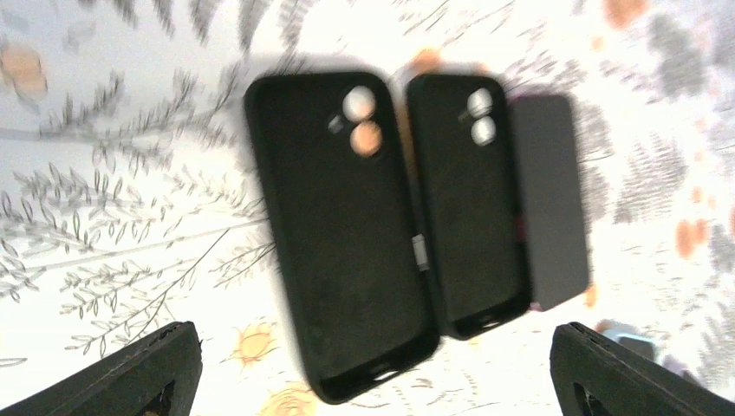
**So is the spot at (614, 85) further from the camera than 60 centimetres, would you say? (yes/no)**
no

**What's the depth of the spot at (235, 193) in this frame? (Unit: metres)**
The depth is 0.162 metres.

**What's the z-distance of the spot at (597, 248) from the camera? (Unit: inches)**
It's roughly 11.8 inches from the lens.

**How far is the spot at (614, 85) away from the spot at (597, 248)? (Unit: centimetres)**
Somewhere around 14.3 centimetres.

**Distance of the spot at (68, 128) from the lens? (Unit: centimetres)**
Roughly 13.4 centimetres from the viewpoint.

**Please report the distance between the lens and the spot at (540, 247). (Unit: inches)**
Approximately 9.9 inches.

